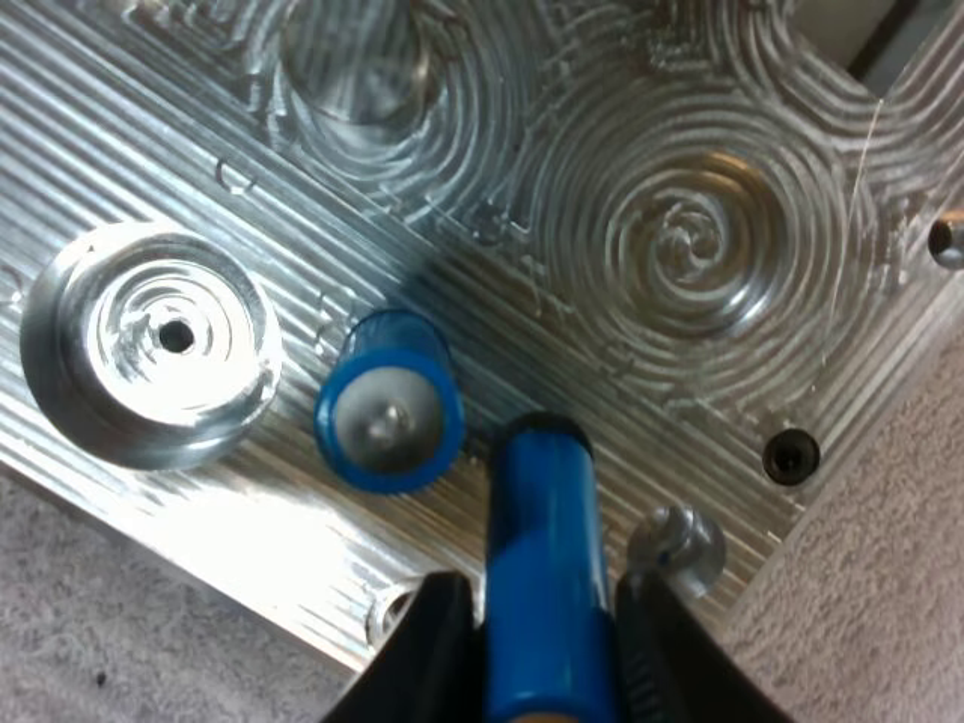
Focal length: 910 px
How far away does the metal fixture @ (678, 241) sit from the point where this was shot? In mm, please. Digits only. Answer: 155
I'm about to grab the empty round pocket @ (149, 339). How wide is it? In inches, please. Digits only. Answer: 1.6
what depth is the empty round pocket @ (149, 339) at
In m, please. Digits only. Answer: 0.150
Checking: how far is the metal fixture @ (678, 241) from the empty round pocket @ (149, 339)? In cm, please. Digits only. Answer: 8.9
